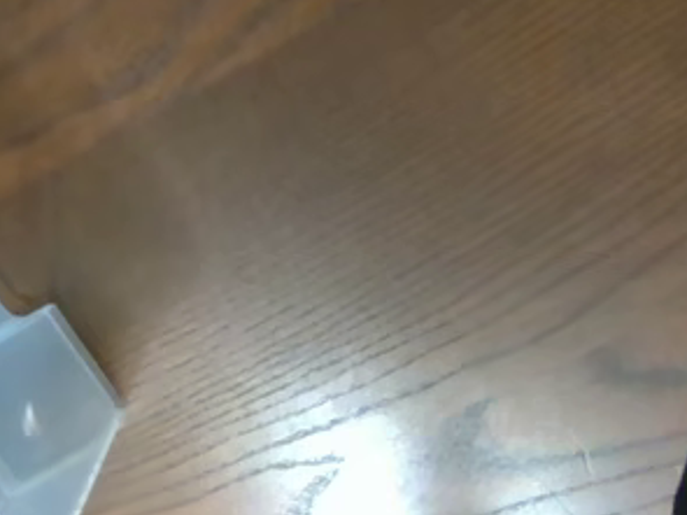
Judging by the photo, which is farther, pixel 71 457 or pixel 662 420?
pixel 662 420

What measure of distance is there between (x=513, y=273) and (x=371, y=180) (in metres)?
0.073

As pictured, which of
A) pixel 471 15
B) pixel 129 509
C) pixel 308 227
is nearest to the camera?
pixel 471 15

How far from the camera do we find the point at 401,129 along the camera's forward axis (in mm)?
314

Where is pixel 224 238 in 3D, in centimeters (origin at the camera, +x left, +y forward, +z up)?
(5.2, 33.0, 0.8)

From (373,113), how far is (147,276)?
123mm

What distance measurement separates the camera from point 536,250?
325 millimetres

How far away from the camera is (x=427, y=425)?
34.7 centimetres

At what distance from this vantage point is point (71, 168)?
0.325 m

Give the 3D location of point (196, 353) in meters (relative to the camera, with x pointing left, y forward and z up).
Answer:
(0.067, 0.344, -0.043)

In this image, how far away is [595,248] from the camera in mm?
324

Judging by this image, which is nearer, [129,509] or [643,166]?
[643,166]

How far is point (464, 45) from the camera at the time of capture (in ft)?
1.001

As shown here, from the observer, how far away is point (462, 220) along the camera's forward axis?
1.060 ft

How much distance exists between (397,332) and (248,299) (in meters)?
0.067

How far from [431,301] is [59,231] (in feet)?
0.552

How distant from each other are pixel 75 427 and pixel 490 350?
18.3cm

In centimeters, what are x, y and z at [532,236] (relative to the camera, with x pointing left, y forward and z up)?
(-7.9, 32.3, 0.9)

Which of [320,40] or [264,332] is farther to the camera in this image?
[264,332]

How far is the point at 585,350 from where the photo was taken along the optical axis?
335 mm

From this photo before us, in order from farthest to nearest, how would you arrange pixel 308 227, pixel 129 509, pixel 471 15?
pixel 129 509 > pixel 308 227 > pixel 471 15

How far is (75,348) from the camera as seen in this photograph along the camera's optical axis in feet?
1.108

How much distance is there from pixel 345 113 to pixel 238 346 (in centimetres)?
11.5
